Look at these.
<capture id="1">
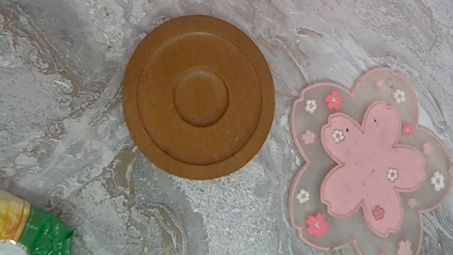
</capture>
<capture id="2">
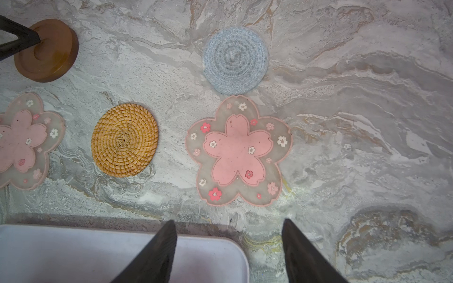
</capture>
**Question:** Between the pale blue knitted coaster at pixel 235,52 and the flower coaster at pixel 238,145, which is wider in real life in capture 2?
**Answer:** The flower coaster.

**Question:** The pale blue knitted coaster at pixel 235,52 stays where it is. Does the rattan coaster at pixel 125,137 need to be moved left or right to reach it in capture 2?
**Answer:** Right.

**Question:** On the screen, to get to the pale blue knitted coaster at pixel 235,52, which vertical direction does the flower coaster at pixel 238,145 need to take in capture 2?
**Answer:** Up.

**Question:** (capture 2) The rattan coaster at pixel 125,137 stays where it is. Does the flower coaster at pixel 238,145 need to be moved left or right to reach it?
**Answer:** Left.

